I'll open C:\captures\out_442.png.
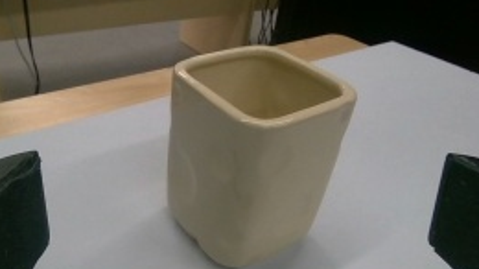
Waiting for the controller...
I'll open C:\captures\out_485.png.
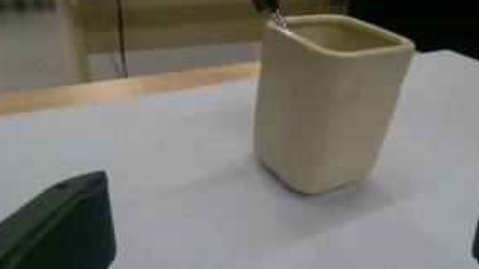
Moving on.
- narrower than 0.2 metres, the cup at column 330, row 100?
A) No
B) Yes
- B
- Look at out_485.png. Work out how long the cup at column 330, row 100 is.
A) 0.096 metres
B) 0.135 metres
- B
